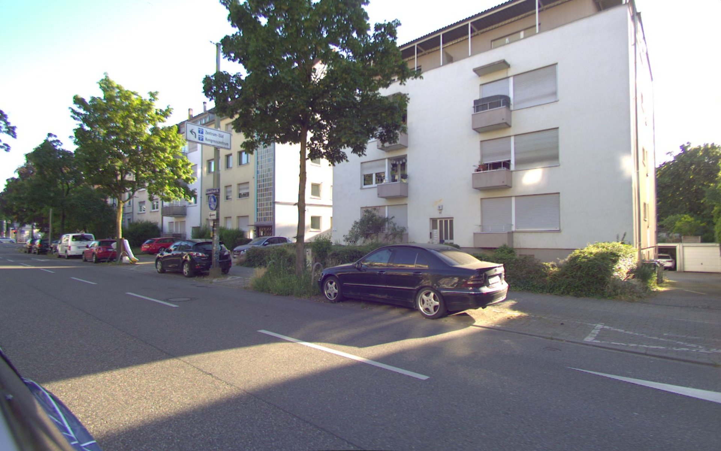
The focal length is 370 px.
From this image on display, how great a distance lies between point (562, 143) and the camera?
1627 cm

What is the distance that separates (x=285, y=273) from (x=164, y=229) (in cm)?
3712

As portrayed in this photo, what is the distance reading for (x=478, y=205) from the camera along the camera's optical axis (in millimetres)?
18699

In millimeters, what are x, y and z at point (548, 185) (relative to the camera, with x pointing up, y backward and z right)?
(1677, -16584, 8565)

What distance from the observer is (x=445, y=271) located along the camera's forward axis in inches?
277

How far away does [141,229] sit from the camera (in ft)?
135

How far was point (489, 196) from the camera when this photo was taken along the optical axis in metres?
18.4

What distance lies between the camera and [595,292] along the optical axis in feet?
30.0

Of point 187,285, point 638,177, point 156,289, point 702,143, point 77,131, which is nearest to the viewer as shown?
point 156,289

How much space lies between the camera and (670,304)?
26.3ft

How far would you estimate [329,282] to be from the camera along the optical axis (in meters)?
9.10

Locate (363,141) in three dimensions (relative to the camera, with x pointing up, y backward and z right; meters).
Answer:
(1.87, -8.71, 0.19)

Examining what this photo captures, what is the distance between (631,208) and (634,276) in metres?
5.25

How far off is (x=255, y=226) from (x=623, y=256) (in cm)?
2505

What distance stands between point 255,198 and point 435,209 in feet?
53.1

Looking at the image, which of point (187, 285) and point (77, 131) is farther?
point (77, 131)

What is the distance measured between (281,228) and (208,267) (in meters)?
15.0

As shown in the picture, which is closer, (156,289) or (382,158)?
(156,289)

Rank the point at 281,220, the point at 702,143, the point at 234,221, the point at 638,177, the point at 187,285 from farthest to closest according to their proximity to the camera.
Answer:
1. the point at 702,143
2. the point at 234,221
3. the point at 281,220
4. the point at 638,177
5. the point at 187,285

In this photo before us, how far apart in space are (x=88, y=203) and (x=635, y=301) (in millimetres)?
34242

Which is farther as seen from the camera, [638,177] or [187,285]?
[638,177]

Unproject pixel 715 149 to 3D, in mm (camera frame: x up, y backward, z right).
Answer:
(10159, -52090, 50120)

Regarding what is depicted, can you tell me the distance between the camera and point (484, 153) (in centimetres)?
1866
